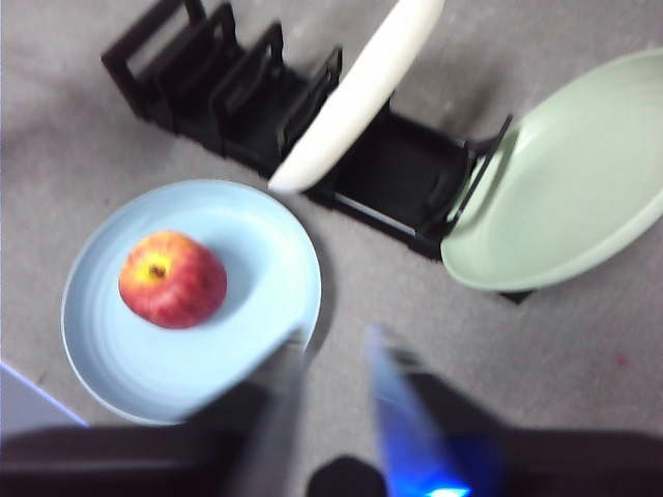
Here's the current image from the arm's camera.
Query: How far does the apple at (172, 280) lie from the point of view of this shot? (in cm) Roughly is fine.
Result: It's roughly 32 centimeters from the lens.
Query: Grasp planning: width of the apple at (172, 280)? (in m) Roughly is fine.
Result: Looks like 0.07 meters.
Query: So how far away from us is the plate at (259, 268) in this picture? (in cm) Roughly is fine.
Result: The plate at (259, 268) sits about 39 centimeters away.
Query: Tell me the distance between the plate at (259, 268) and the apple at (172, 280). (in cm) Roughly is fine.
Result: That's roughly 9 centimeters.
